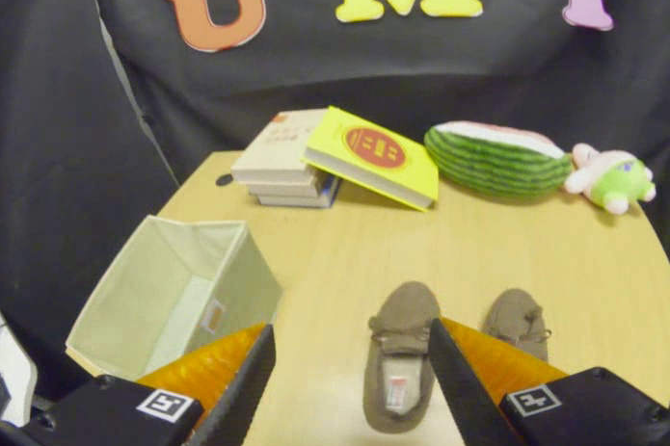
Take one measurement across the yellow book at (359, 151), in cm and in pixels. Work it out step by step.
True size: about 27.1 cm
Edges: (313, 131), (437, 185)
Size in the image = sqrt((437 - 313)^2 + (185 - 131)^2) = 135 px
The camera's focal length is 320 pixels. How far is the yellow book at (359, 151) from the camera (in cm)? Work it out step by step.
Depth = focal length * true size / size in the image = 320 * 27.1 / 135 = 64.2 cm
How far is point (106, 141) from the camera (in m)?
0.831
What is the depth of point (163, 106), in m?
0.925
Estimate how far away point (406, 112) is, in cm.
80.1
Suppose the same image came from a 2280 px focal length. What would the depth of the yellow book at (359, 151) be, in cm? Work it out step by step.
Depth = focal length * true size / size in the image = 2280 * 27.1 / 135 = 457.7 cm
